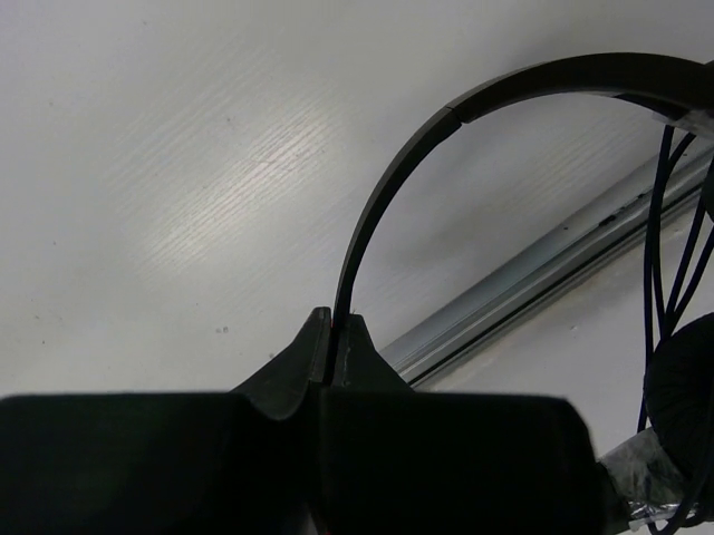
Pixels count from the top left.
<question>Please tell me the depth of the surface at column 567, row 346 as seen from the camera. No need to be exact.</question>
<answer>The scene depth at the surface at column 567, row 346 is 314 millimetres.</answer>
<question>Tell me how far into the scene the surface at column 605, row 175 sits, measured from the camera. No need to be exact.</question>
<answer>The range from the camera to the surface at column 605, row 175 is 284 millimetres.</answer>
<question>Which sits in front relative to the camera, the surface at column 422, row 115 or the surface at column 629, row 387?</question>
<answer>The nearer to the camera, of the surface at column 422, row 115 and the surface at column 629, row 387, is the surface at column 422, row 115.</answer>
<question>Give me the direct distance from the surface at column 567, row 346 to the surface at column 605, row 175. No need to be exact.</question>
<answer>A straight line from the surface at column 567, row 346 to the surface at column 605, row 175 would be 121 millimetres long.</answer>
